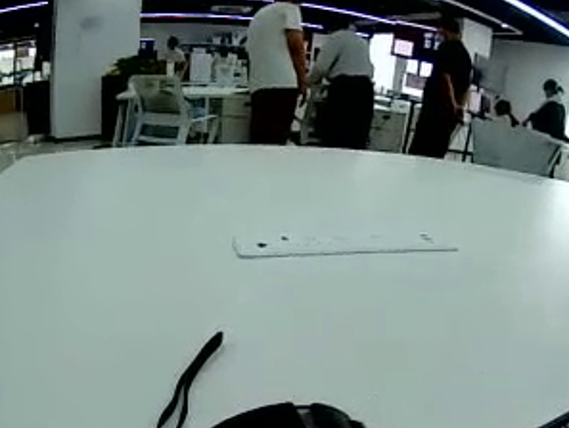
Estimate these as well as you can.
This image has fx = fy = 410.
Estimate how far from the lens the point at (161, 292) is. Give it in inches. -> 13.5 in
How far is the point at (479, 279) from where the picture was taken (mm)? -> 428 mm
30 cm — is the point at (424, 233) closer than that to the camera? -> No
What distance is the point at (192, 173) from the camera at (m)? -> 0.724 m
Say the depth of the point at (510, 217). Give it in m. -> 0.691 m
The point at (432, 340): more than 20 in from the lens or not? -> No
